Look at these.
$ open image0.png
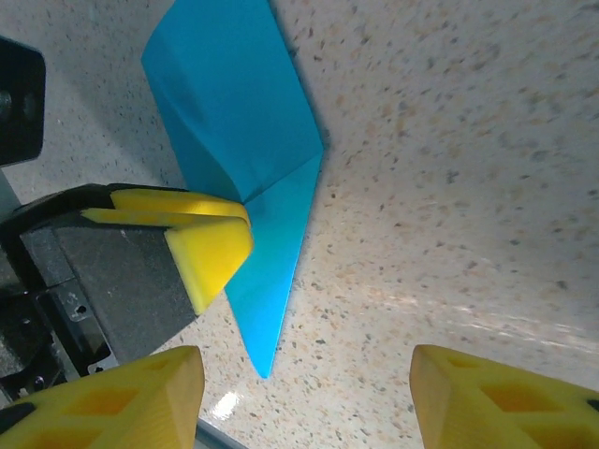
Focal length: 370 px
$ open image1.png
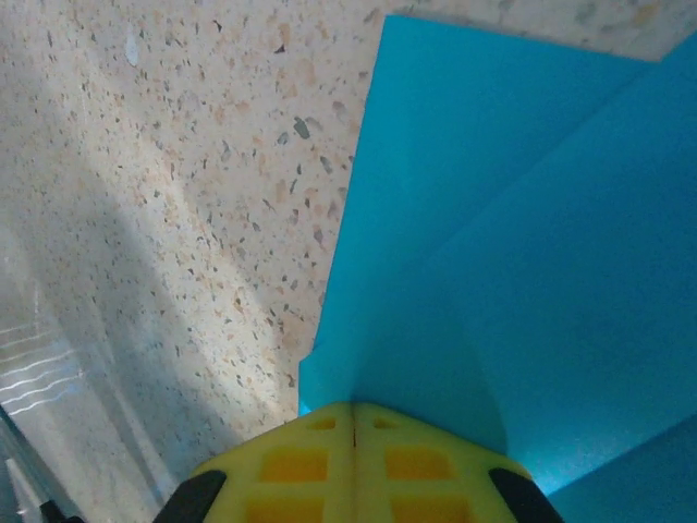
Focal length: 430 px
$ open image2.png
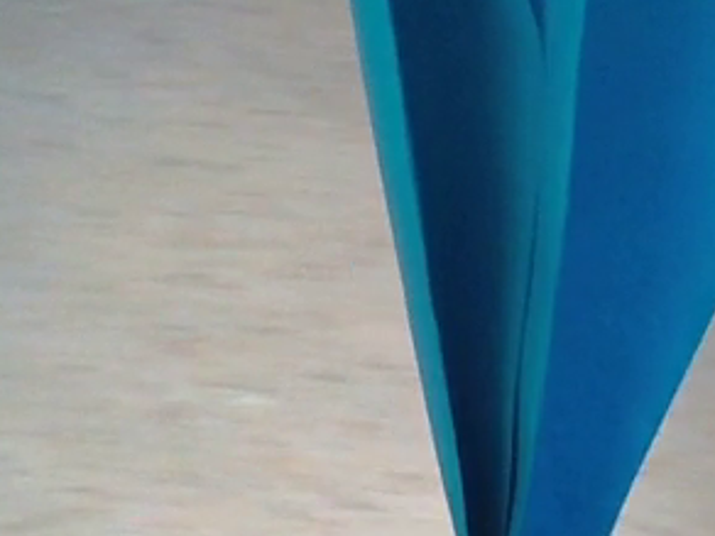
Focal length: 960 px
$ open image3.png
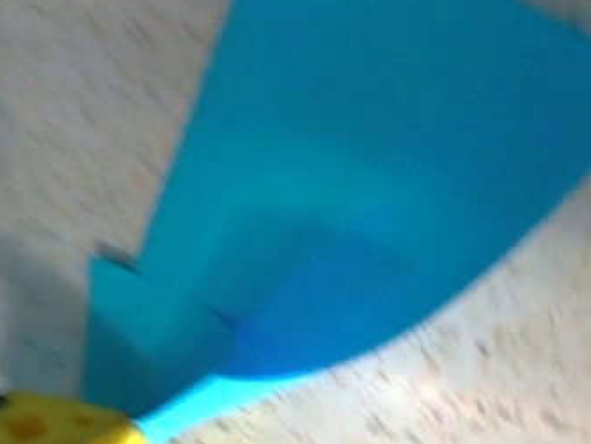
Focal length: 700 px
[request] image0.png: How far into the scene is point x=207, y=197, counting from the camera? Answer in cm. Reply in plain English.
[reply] Point x=207, y=197 sits about 18.0 cm away.
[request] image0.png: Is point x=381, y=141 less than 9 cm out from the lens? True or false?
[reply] False.
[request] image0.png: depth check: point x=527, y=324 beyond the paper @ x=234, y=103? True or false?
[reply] False.
